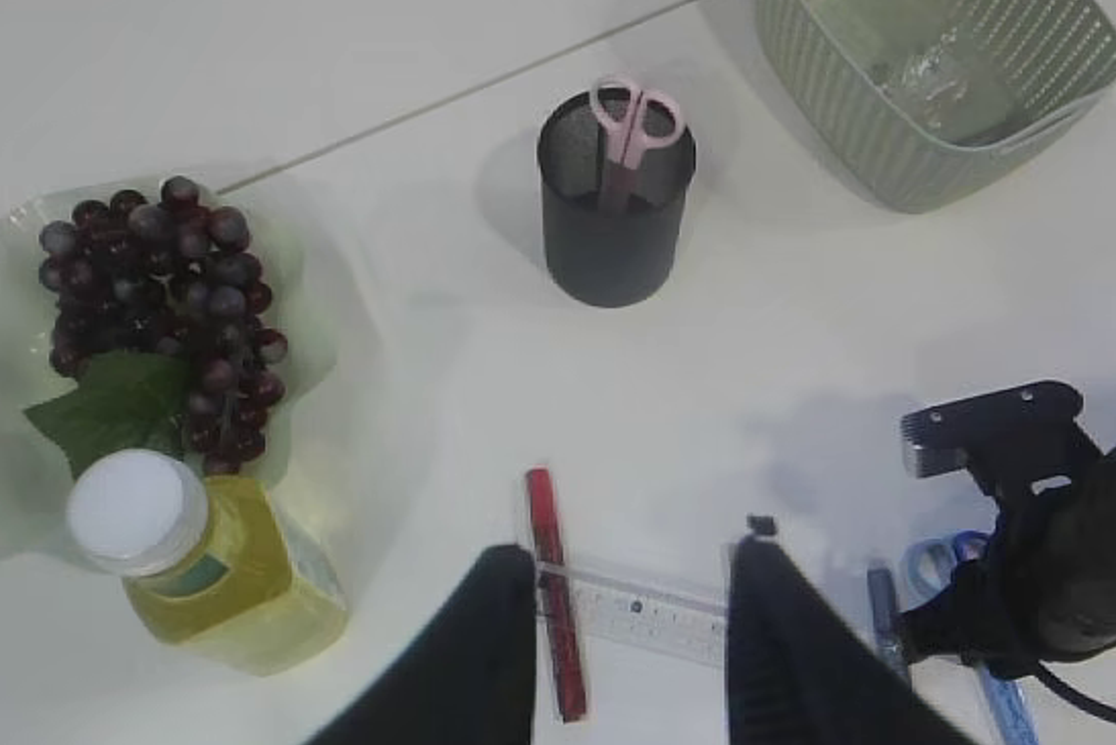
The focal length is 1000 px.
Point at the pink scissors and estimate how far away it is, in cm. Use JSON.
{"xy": [629, 141], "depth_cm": 54.9}
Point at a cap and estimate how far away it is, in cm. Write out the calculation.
Pixel: (139, 509)
Endpoints: (91, 465), (182, 556)
Apparent size = sqrt((182 - 91)^2 + (556 - 465)^2) = 129 px
Actual size: about 4.2 cm
Depth = focal length * actual size / apparent size = 1000 * 4.2 / 129 = 32.6 cm
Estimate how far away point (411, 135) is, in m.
0.647
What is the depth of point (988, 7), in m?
0.660
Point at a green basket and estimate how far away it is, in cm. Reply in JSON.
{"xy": [929, 35], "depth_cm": 69.1}
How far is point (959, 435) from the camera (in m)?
0.420
